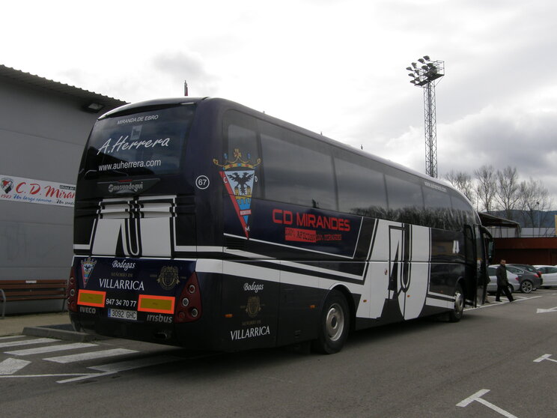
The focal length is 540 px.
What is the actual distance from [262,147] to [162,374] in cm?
331

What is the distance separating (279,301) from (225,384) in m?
1.38

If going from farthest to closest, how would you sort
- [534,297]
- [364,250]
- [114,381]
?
[534,297]
[364,250]
[114,381]

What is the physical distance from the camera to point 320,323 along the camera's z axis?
27.3 feet

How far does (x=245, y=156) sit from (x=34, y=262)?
29.6 ft

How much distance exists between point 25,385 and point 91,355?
2.01 meters

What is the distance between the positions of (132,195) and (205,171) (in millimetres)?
1143

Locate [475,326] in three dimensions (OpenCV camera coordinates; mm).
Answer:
(4807, 2855, 13109)

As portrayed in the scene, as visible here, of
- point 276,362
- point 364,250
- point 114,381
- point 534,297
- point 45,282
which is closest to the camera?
point 114,381

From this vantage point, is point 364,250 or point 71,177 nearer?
point 364,250

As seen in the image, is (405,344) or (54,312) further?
(54,312)

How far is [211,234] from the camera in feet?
21.1

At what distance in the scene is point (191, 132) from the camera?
263 inches

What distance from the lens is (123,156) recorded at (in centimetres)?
721

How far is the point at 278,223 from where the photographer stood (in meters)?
7.45

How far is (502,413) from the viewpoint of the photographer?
5441 millimetres

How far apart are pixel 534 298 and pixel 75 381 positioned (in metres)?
22.3

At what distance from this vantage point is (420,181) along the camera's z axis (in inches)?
486

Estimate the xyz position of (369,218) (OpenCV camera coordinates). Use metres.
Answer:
(1.66, 0.17, 9.79)

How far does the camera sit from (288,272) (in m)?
7.60

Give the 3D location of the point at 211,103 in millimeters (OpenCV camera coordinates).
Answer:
(-848, -1340, 6805)

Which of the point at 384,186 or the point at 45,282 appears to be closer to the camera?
the point at 384,186

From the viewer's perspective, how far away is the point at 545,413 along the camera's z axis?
5.48 meters
